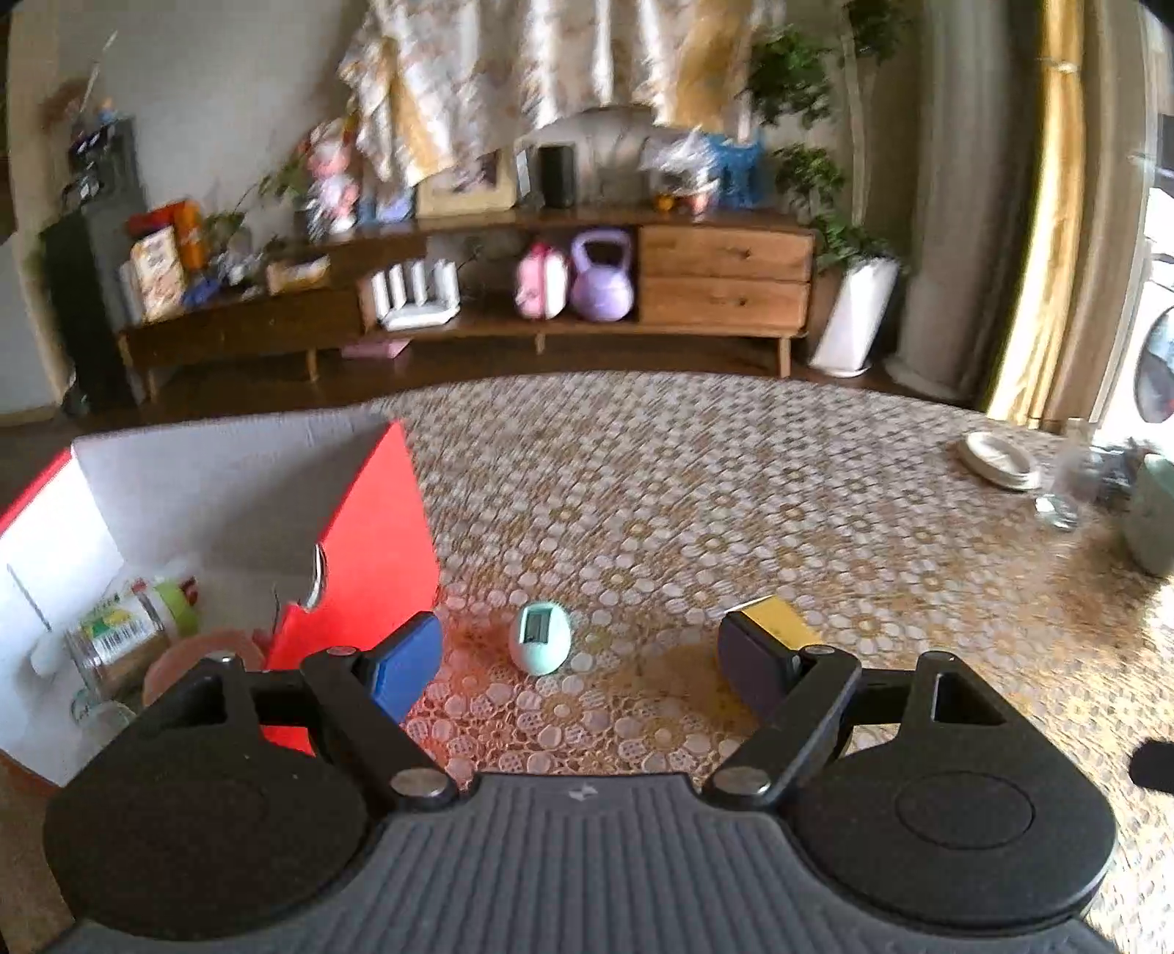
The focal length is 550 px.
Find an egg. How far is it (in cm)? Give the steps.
Position in the image: (541, 637)
Edge pixels: (508, 639), (571, 639)
Apparent size = 571 - 508 = 63 px
True size ≈ 3.0 cm
Depth = focal length · true size / apparent size = 550 · 3.0 / 63 = 26.2 cm
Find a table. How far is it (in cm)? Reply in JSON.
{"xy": [734, 500], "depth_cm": 36.2}
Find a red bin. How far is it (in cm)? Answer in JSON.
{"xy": [367, 544], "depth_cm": 21.4}
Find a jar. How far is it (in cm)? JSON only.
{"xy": [122, 639], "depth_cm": 20.2}
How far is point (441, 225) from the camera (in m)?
1.476
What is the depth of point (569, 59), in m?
1.251
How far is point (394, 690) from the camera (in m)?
0.111
